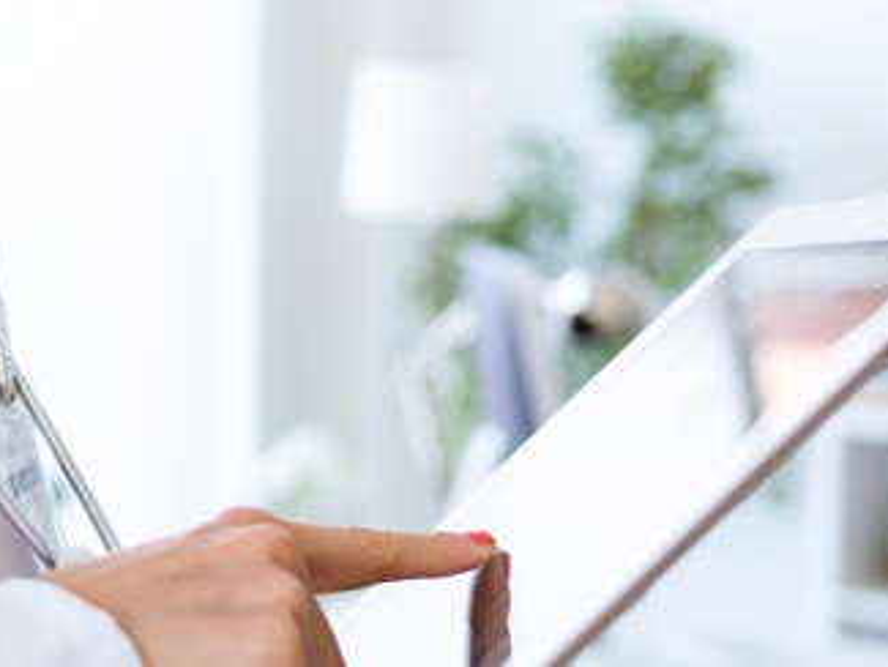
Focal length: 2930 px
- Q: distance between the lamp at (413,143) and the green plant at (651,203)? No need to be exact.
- I'd say 0.3 m.
